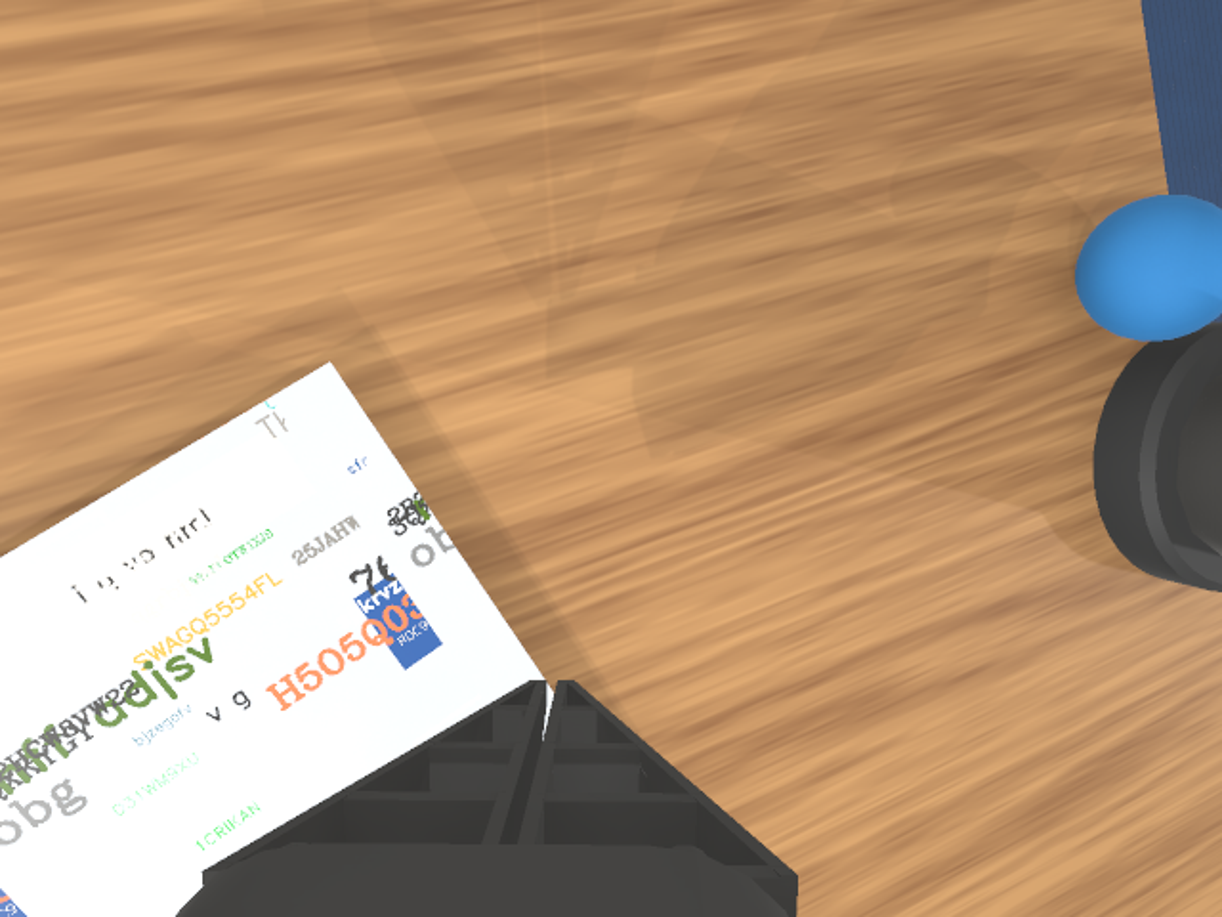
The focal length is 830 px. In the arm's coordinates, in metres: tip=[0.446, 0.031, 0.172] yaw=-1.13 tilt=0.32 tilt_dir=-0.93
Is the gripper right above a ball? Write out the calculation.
Ball: at (1154, 268)
Spot straight below the gripper: (486, 592)
Gap right in the image: about 0.181 m
Gap up in the image: about 0.087 m
Image right, in the arm's axes = (cos(yaw), sin(yaw)) = (cos(-1.13), sin(-1.13)) = (0.427, -0.904)
Image up, in the arm's axes = (-sin(yaw), cos(yaw)) = (0.904, 0.427)
Move = gap right * image right + gap up * image up = 0.181 * (0.427, -0.904) + 0.087 * (0.904, 0.427) = (0.156, -0.126) m
New position = tip + move = (0.446, 0.031) + (0.156, -0.126) = (0.602, -0.095) m
Distance to move = sqrt(0.156^2 + (-0.126)^2) = 0.201 m
Lined up (within 0.02 m)? 0.201 >= 0.02, so no
